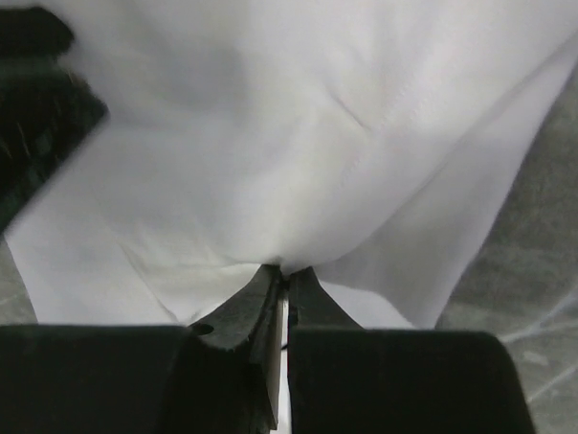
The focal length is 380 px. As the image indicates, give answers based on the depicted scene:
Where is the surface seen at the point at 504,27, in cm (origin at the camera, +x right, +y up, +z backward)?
(5.3, 4.6, -8.8)

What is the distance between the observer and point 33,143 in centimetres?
6.9

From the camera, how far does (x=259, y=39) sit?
0.114 metres

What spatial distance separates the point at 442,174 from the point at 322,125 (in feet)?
0.131

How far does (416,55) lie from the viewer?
98mm

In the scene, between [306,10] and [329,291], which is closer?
[306,10]

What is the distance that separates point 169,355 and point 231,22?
0.108 m

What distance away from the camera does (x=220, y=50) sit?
0.120 m

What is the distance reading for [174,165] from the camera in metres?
0.147

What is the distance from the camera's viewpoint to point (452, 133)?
0.103 metres

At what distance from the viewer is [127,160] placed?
15.4 centimetres

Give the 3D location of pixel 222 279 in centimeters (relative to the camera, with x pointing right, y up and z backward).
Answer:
(-2.8, -2.6, -16.2)

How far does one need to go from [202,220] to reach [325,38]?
3.24 inches

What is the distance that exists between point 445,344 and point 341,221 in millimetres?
98

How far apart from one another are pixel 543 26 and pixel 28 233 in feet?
0.792

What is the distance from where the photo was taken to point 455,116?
0.329 ft

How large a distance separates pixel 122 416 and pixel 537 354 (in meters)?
0.154

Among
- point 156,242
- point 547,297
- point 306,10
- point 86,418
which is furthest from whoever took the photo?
point 156,242

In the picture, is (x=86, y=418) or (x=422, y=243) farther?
(x=422, y=243)

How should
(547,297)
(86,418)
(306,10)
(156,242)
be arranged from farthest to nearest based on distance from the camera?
(156,242) > (547,297) > (306,10) > (86,418)

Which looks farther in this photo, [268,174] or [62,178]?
[62,178]

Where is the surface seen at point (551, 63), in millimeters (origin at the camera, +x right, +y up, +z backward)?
(67, 39, -92)

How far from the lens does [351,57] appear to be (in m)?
0.106
